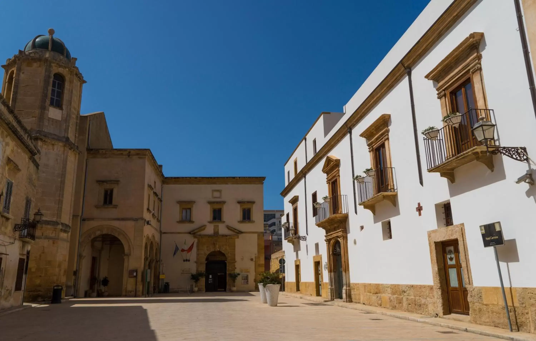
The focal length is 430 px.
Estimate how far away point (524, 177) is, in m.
7.531
